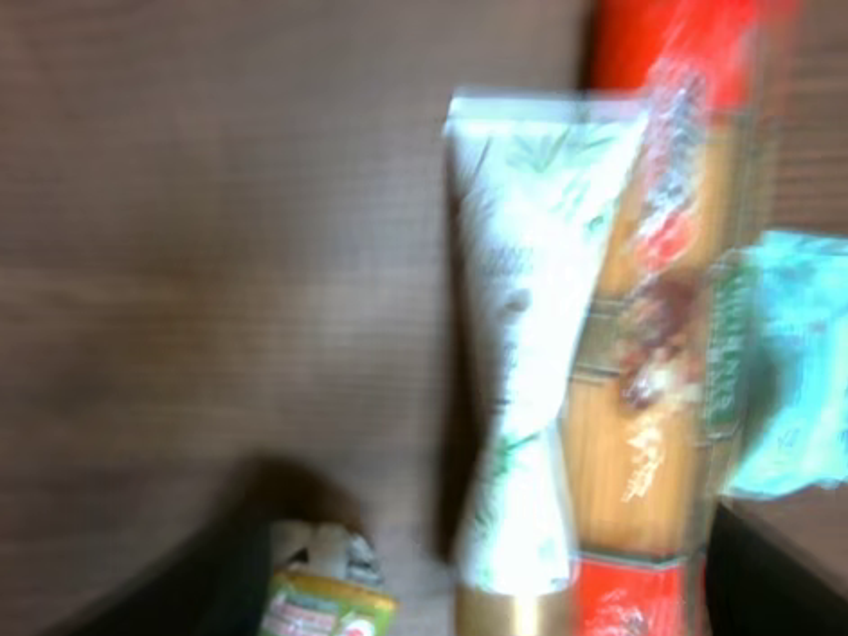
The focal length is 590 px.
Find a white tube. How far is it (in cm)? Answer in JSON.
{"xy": [544, 150], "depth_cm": 21.6}
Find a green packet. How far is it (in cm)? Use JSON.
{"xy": [328, 611], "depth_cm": 19.8}
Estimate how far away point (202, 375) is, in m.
0.220
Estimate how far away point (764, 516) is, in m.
0.301
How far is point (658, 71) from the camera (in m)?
0.219
